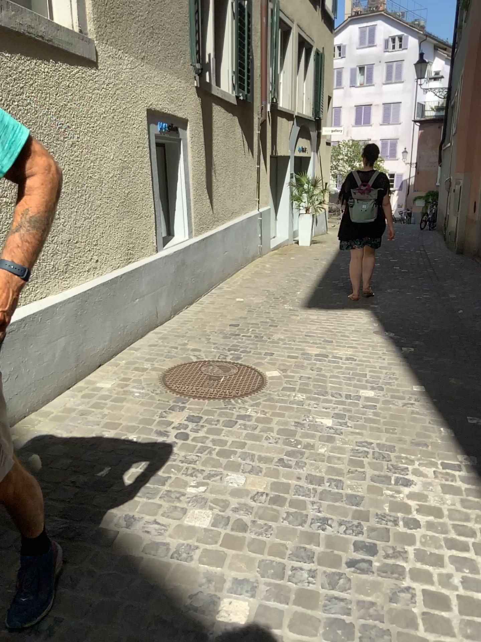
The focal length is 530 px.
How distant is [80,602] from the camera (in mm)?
1703

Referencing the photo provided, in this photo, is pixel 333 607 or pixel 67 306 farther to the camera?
pixel 67 306

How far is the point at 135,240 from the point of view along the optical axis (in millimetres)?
4312

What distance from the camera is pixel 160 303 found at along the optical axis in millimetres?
4797

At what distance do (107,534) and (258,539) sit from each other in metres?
0.57

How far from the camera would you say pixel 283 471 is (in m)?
2.45

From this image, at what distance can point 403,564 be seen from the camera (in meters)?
1.90

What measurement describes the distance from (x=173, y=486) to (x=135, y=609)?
2.15 ft

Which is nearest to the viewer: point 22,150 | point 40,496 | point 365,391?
point 22,150

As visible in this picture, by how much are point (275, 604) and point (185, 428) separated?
4.00ft

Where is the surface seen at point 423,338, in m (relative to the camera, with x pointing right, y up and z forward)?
(1.53, -0.16, 4.50)

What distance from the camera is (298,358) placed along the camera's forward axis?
13.0 ft

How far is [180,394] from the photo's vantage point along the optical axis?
3.24 meters

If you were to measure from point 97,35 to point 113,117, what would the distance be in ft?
1.73

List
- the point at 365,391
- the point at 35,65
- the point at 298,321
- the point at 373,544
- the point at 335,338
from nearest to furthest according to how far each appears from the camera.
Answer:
1. the point at 373,544
2. the point at 35,65
3. the point at 365,391
4. the point at 335,338
5. the point at 298,321

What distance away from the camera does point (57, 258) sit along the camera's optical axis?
3275mm

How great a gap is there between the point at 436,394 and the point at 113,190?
263 cm

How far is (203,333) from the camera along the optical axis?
14.8 ft

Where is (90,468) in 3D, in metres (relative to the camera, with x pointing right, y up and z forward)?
(-0.68, -0.68, 2.41)

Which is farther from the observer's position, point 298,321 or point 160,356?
point 298,321

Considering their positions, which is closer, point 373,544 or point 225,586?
point 225,586

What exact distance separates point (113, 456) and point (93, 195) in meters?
1.87

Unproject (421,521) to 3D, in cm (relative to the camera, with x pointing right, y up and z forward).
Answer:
(72, -81, 213)
